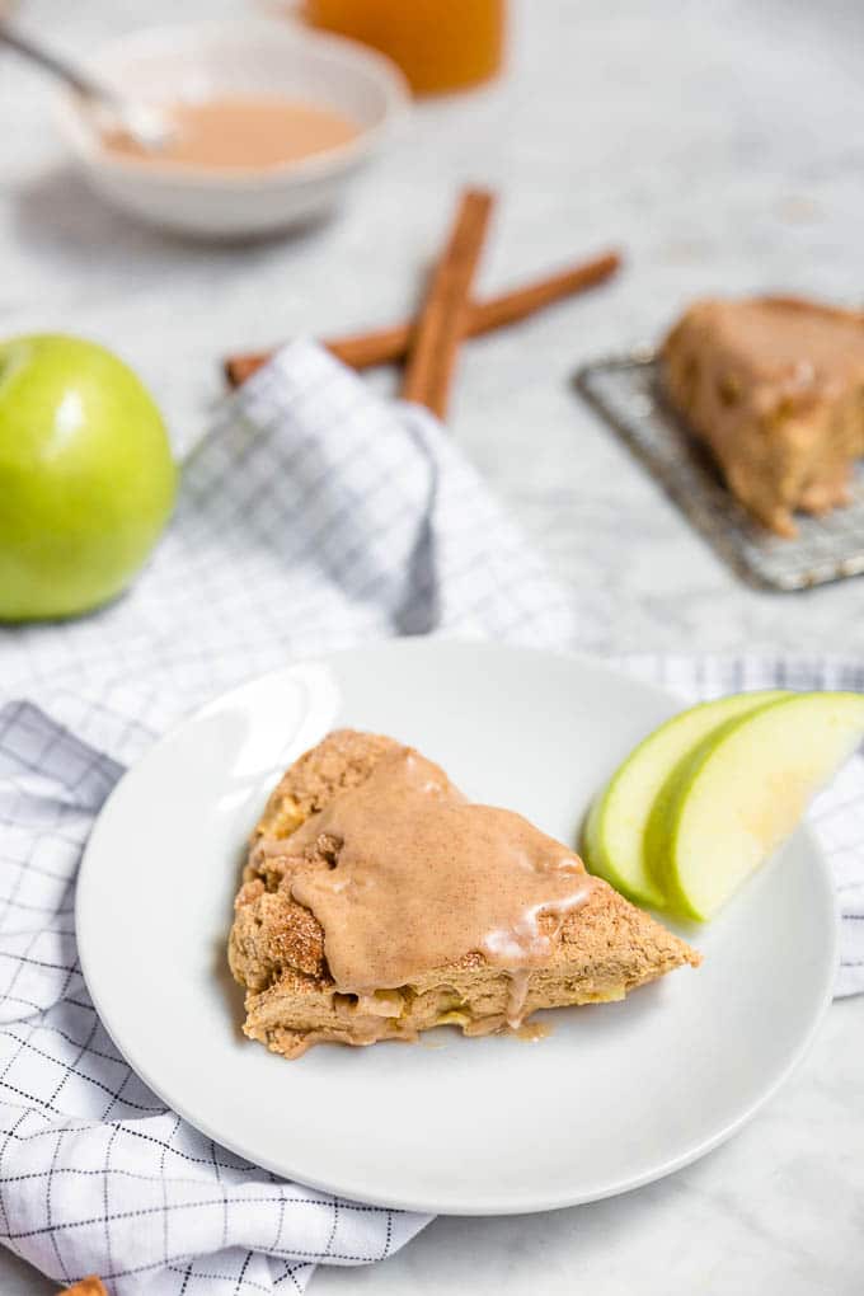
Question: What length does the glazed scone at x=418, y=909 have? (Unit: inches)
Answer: 3.9 inches.

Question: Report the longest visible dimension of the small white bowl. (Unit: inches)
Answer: 5.1 inches.

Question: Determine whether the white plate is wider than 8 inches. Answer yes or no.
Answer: No.

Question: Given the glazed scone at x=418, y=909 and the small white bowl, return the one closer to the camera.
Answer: The glazed scone.

